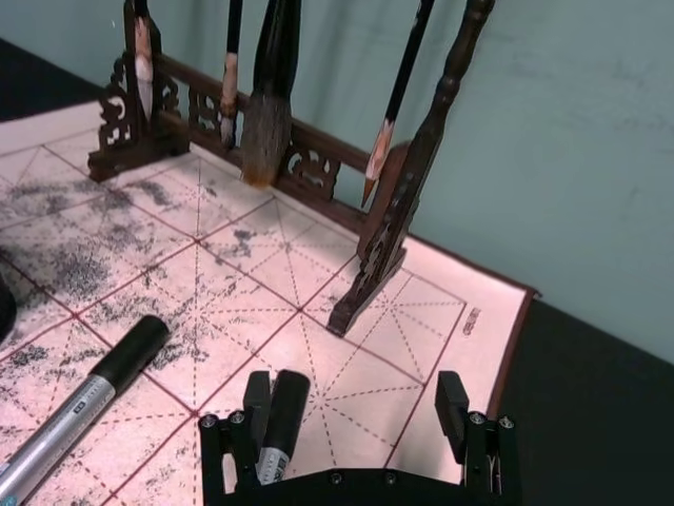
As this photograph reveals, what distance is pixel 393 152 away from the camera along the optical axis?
0.252 meters

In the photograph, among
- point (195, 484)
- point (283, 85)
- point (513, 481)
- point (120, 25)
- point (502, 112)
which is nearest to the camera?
point (513, 481)

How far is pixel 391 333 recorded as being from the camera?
0.296m

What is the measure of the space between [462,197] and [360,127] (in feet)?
0.371

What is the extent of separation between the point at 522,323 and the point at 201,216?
278 millimetres

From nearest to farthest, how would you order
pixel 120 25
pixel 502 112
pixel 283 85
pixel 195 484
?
pixel 195 484, pixel 283 85, pixel 502 112, pixel 120 25

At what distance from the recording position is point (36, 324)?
0.241 meters

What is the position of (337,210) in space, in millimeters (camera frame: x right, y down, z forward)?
(2, -31, 297)

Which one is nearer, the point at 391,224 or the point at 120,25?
the point at 391,224

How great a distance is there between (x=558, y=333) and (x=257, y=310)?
0.783ft

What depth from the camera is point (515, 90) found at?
311 mm

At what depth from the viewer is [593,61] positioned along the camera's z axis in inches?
11.13

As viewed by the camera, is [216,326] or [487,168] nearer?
[216,326]

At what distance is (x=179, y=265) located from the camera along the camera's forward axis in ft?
0.988

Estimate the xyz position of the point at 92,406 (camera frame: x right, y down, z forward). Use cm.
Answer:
(-11.8, 7.5, 20.1)

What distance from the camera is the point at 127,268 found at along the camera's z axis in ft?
0.942

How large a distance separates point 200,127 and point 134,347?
18.8 centimetres

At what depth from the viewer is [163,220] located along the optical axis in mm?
335

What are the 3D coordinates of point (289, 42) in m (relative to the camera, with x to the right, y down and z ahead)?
(-0.026, -0.122, 0.239)

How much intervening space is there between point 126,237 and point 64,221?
0.156 feet

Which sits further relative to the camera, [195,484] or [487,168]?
[487,168]

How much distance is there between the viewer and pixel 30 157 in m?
0.361

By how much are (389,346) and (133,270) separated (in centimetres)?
18.5
